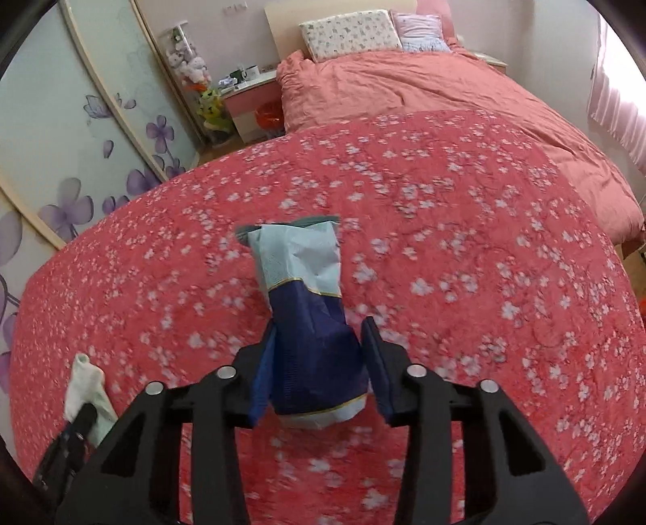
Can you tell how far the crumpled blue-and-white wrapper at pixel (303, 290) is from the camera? 10.3 cm
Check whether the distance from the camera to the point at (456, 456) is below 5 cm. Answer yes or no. no
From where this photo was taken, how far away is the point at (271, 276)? 10.6 cm
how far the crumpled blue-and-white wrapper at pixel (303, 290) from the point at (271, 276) 1.6 cm
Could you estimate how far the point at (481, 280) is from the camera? 12.3 cm
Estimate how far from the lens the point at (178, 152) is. 144.6 cm
